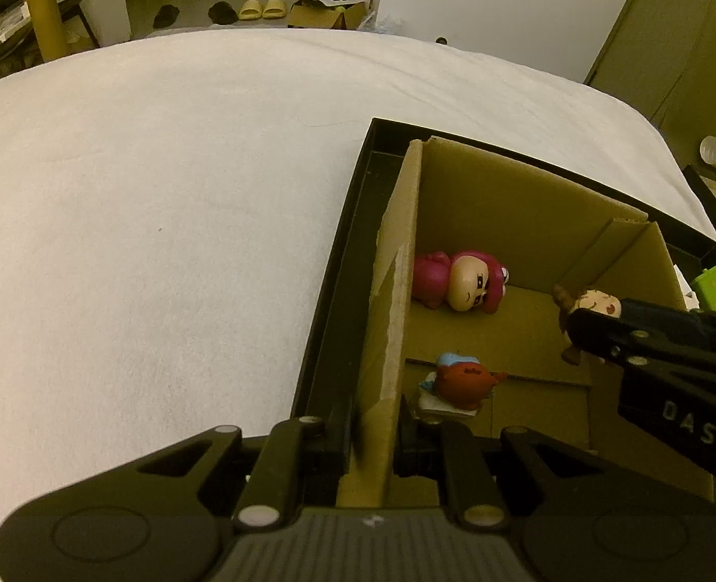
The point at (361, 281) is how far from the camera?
Roughly 25.4 centimetres
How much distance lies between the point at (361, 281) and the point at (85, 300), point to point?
Roughly 20.0 centimetres
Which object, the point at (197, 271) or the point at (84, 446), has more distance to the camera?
The point at (197, 271)
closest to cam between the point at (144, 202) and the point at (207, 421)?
The point at (207, 421)
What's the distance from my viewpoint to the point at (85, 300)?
Roughly 22.7 centimetres
